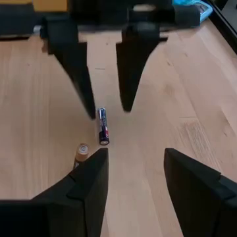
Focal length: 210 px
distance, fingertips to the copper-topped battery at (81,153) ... 6.6cm
